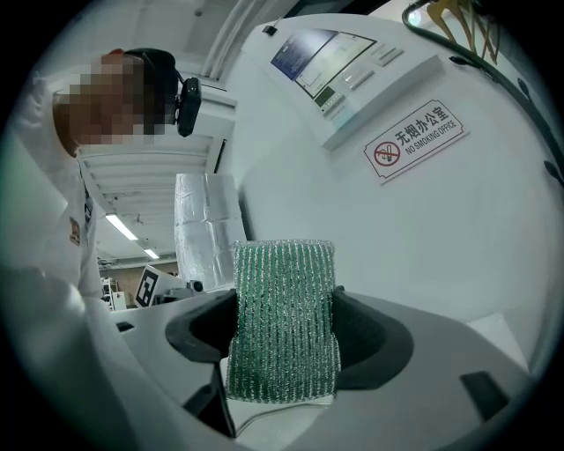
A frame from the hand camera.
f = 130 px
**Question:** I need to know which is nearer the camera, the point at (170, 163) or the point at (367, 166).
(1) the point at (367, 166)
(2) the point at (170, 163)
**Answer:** (1) the point at (367, 166)

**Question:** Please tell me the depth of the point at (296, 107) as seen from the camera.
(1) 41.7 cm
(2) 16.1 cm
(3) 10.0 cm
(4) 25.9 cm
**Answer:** (1) 41.7 cm

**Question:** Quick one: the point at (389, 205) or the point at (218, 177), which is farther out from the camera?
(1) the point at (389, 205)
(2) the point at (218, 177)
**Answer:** (2) the point at (218, 177)

